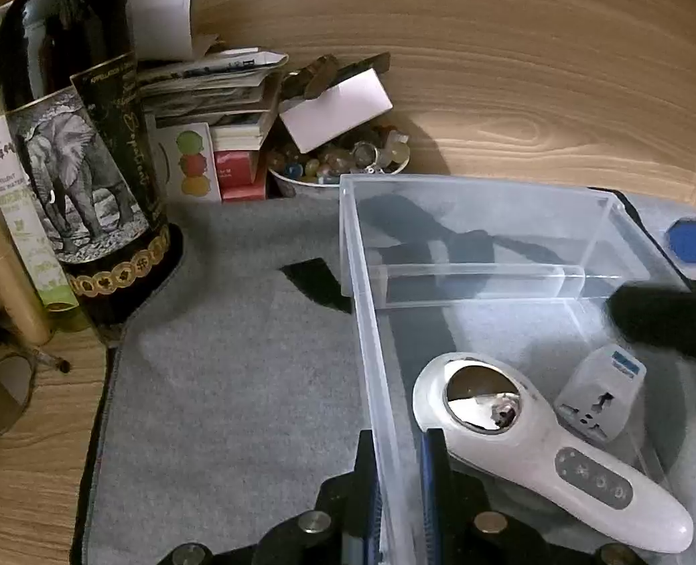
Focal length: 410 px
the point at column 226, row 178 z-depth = 25.4 cm
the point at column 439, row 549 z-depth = 6.7 cm
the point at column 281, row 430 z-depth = 17.8 cm
